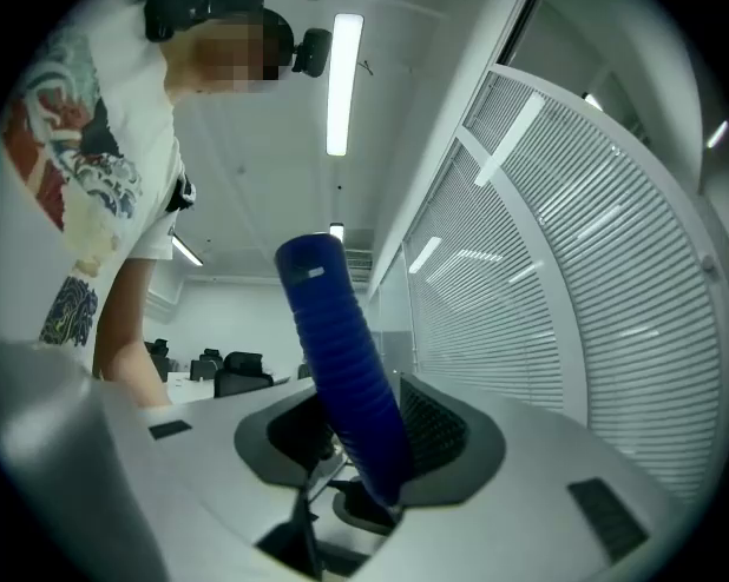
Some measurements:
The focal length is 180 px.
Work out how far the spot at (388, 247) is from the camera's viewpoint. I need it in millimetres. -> 2557
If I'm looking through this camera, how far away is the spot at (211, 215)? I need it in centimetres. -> 266.5
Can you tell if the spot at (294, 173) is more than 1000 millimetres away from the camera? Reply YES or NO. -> YES
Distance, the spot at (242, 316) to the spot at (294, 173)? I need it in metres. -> 3.340
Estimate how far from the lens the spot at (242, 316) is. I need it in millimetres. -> 3764
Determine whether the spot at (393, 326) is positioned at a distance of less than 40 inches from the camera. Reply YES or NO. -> NO
